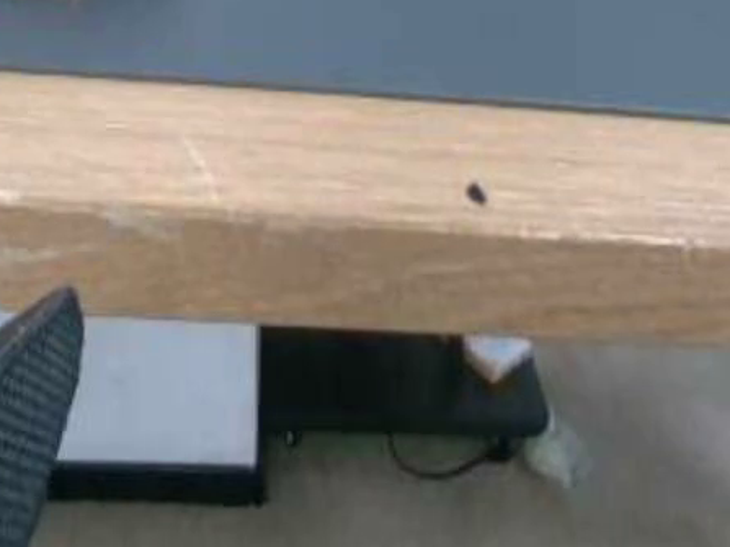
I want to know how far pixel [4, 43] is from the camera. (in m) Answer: Pixel [4, 43] sits about 0.204 meters away.
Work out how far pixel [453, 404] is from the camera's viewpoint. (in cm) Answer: Roughly 119.6 centimeters.
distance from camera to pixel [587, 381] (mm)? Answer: 1348 millimeters from the camera.
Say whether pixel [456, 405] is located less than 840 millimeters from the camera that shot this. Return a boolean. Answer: False
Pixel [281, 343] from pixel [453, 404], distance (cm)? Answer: roughly 27.1 centimeters
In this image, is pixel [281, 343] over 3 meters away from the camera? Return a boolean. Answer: False
